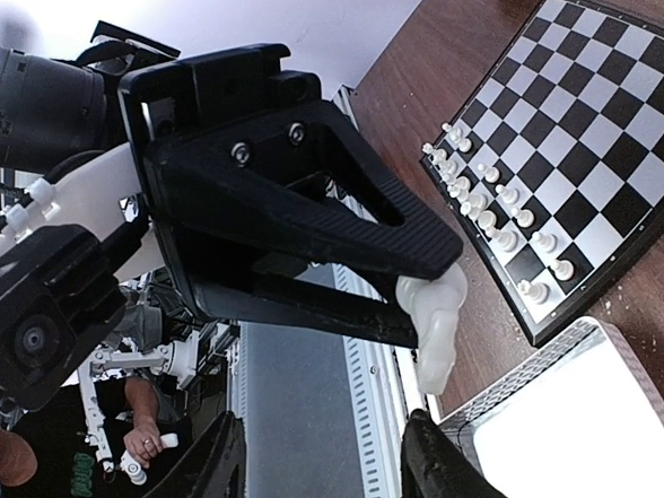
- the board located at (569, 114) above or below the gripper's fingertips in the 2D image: above
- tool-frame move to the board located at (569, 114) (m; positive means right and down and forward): (0.228, -0.064, 0.239)
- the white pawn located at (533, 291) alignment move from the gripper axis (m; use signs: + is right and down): (0.167, 0.066)
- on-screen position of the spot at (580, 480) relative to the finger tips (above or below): below
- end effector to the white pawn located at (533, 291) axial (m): 0.157
